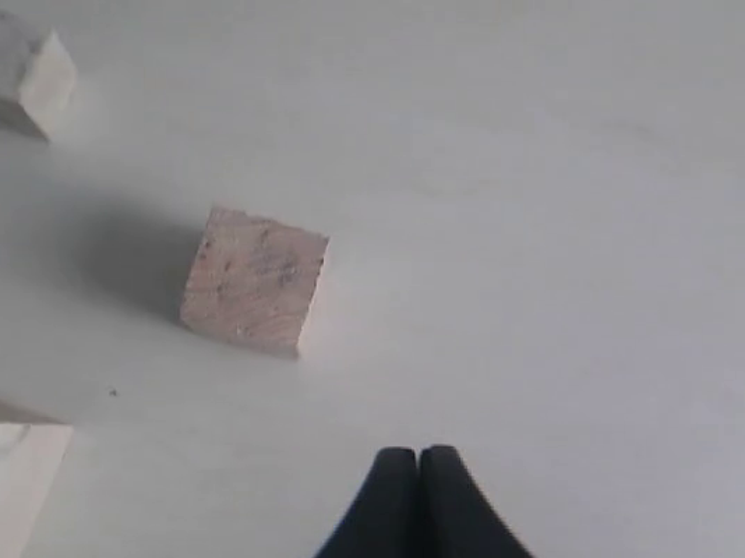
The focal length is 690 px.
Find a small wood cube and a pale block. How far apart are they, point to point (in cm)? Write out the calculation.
Small wood cube: at (258, 265), depth ≈ 27.5 cm
Pale block: at (16, 449), depth ≈ 25.0 cm
Gap in the image plane ≈ 10.6 cm
Depth gap = 27.5 - 25.0 = 2.5 cm
Straight-line distance = √(gap in the image plane² + depth gap²) = √(10.6² + 2.5²) = 10.9 cm
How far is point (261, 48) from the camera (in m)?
0.351
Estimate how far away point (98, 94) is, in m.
0.335
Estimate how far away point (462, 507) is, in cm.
9.4
